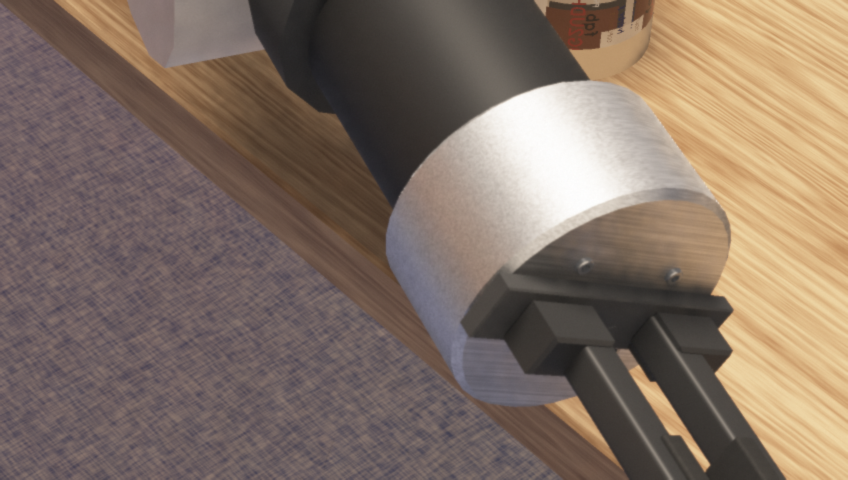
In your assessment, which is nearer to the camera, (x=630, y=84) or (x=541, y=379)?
(x=541, y=379)

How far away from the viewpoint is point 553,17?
2.570 ft

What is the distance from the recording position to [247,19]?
0.617 meters

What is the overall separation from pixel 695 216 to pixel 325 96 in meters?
0.122

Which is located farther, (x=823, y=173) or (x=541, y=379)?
(x=823, y=173)

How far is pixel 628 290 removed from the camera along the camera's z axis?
1.776ft

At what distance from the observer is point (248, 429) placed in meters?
1.758

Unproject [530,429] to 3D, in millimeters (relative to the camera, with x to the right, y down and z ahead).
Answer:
(35, 62, 694)

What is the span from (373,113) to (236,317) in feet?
4.264

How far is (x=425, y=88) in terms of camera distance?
21.88 inches

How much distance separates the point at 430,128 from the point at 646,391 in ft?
0.554

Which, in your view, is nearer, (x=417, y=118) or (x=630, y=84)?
(x=417, y=118)

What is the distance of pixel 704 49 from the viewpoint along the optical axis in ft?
2.689

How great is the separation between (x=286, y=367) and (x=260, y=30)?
121.4 centimetres

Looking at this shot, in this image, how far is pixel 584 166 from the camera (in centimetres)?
52.1

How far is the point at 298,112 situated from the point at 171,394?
3.380ft

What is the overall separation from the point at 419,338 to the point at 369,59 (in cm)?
17.5

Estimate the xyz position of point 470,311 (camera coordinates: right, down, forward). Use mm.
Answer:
(11, 17, 518)

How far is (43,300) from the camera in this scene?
186.3cm

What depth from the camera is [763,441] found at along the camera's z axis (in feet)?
2.195

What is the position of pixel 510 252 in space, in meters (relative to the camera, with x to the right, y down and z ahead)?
(0.021, 0.003, 0.515)
